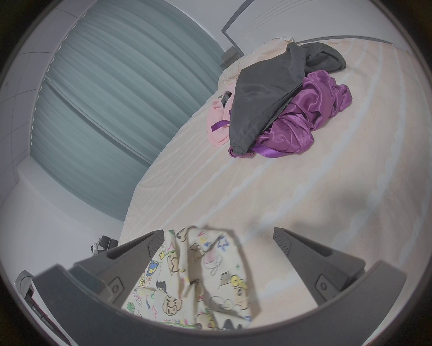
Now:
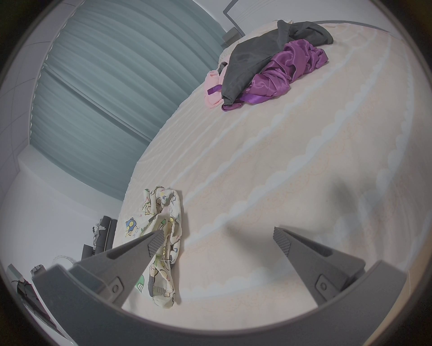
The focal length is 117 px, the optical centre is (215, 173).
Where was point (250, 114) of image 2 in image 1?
[266, 172]
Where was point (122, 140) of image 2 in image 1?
[122, 161]
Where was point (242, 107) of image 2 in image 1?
[255, 158]
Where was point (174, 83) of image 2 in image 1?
[173, 105]
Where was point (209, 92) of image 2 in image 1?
[213, 129]
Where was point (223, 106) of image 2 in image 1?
[230, 150]
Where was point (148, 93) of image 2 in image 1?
[148, 114]
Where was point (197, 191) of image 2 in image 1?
[207, 261]
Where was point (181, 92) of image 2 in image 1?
[182, 113]
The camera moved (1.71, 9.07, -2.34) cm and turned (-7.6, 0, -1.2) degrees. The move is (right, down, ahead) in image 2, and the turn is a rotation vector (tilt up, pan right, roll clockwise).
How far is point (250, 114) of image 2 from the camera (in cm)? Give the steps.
In image 1: (266, 172)
Lens distortion: too large to triangulate
Depth ≈ 20.6 cm
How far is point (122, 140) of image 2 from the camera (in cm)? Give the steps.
In image 1: (122, 161)
Lens distortion: too large to triangulate
Depth ≈ 134.1 cm
